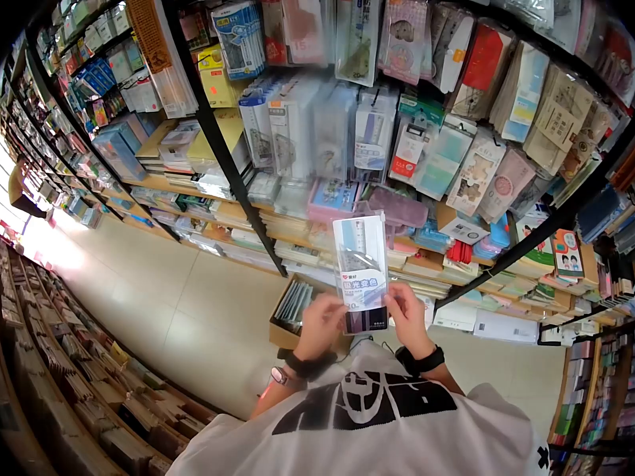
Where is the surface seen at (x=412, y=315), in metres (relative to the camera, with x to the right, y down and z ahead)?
(0.157, 0.127, 0.367)

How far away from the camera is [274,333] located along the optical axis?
3.967 ft

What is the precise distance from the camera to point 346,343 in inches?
48.02

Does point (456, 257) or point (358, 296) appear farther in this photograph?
point (456, 257)

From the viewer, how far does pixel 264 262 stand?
137.9cm

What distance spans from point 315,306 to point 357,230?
14.3cm

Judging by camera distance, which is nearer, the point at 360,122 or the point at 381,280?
the point at 381,280

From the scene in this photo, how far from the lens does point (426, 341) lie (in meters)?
0.358

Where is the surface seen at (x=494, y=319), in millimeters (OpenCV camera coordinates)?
(1135, 507, 1202)

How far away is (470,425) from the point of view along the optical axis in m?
0.149

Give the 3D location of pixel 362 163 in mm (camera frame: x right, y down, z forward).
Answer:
(111, -185, 583)

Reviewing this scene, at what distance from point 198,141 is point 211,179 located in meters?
0.143

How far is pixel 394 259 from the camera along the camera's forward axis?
2.841 feet

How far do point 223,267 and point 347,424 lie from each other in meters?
1.515

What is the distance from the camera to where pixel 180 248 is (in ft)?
5.382

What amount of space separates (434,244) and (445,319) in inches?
31.98

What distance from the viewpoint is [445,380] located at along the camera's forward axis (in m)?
0.313

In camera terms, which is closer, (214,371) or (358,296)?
(358,296)

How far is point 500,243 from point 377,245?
1.644 ft

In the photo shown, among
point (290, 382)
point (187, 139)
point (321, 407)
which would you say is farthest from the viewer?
point (187, 139)

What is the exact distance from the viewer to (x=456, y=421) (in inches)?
6.38

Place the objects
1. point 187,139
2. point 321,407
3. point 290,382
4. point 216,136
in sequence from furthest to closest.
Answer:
point 187,139 > point 216,136 > point 290,382 > point 321,407

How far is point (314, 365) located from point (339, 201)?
0.468m
